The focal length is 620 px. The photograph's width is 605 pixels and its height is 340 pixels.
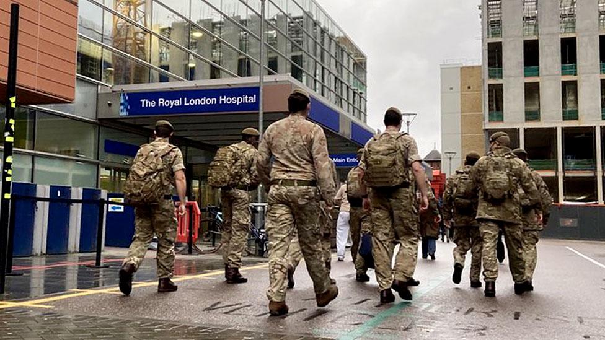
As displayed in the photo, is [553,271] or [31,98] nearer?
[553,271]

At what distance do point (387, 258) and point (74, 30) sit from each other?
35.1 feet

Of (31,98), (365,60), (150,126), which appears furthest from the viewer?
(365,60)

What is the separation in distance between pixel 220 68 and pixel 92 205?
1164cm

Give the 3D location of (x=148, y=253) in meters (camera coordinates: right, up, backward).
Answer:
(-3.31, -1.80, -13.41)

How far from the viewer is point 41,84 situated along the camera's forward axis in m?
13.2

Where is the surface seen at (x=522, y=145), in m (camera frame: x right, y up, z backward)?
(16.50, 1.86, -46.84)

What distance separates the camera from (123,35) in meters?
19.2

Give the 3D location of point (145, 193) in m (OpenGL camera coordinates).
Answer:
(-1.73, -0.26, -6.89)

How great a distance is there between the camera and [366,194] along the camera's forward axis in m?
7.38

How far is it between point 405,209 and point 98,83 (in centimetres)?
1317

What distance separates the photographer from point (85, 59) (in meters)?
17.2

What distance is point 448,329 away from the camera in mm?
5254

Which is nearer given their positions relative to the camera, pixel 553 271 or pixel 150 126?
pixel 553 271

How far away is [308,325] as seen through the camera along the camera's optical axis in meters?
5.27

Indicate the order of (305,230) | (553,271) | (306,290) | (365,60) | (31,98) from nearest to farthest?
1. (305,230)
2. (306,290)
3. (553,271)
4. (31,98)
5. (365,60)

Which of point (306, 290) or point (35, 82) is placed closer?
point (306, 290)

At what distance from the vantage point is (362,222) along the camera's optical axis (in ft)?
28.8

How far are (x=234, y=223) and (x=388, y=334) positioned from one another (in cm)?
362

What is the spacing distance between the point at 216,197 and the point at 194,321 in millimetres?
19810

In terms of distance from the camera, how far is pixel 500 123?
4794 cm

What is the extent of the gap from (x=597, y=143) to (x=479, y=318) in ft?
146

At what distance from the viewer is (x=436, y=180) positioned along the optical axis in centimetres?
3547
